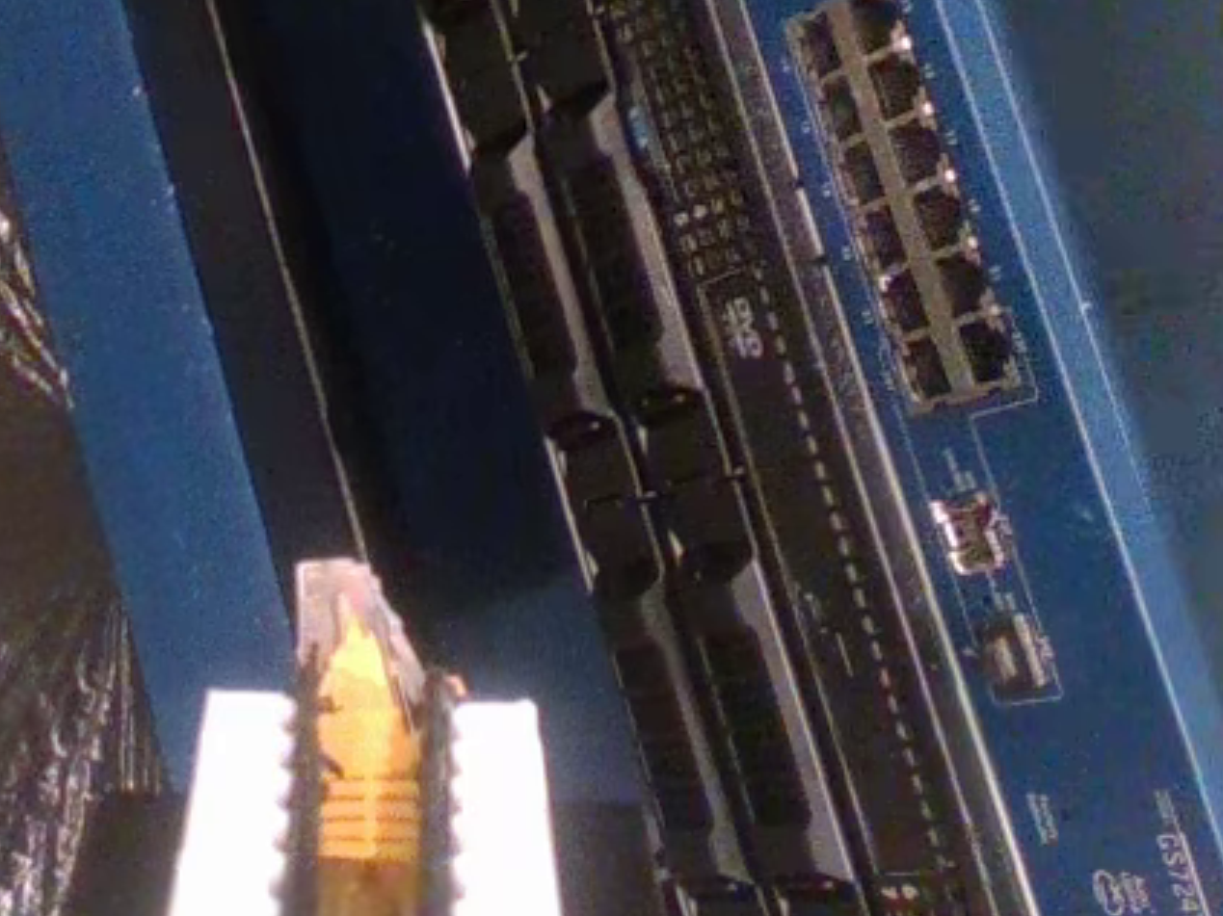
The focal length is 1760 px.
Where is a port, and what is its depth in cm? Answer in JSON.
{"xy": [972, 527], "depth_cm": 36.1}
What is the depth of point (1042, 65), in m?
0.366
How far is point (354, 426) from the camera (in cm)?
52.3
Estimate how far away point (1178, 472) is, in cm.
35.7
